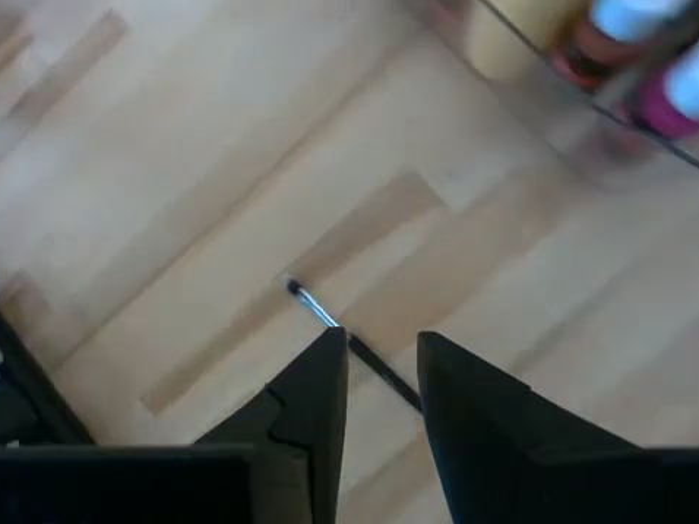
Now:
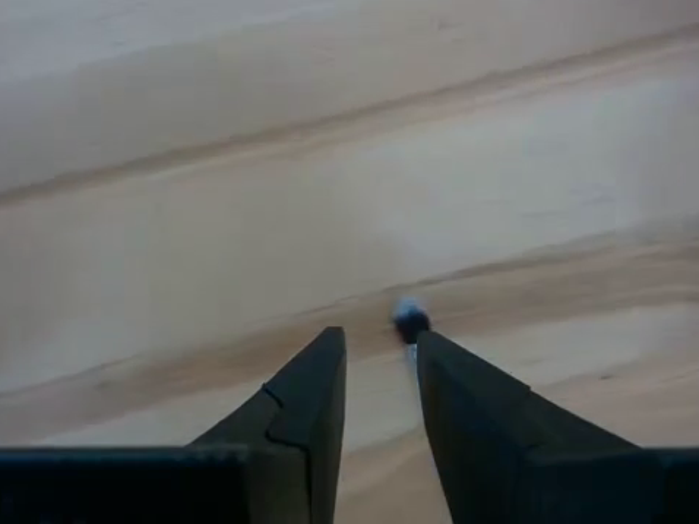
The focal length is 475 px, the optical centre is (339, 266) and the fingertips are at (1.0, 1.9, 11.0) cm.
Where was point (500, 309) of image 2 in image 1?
[337, 255]
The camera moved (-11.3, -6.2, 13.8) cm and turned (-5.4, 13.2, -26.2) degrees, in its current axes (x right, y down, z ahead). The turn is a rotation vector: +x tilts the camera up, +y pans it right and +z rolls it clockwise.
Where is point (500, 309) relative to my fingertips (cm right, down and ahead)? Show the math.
Same point in image 1: (337, 255)
Lens distortion: small
Corrected for the turn = (337, 255) rotated by (5.4, -13.2, 26.2) degrees = (245, 185)
Parallax in x = 245 - 500 = -255 px
Pixels from centre = 245 - 339 = -94 px
Depth = (focal length * move right - pixels from centre * move ahead) / parallax = (475 * (-11.3) - (-94) * 13.8) / (-255) = (-5367.5 - (-1297.2)) / (-255) = -4070.3 / (-255) = 16.0 cm
Right of the camera = (x - centre x) * depth / focal length = (500 - 339) * 16.0 / 475 = 5.4 cm
Down from the camera = (y - centre y) * depth / focal length = (309 - 266) * 16.0 / 475 = 1.4 cm
From the fingertips = (right, down, depth) - fingertips = (5.4, 1.4, 16.0) - (1.0, 1.9, 11.0) = (4.4, -0.5, 5.0) cm
Between the fingers? no
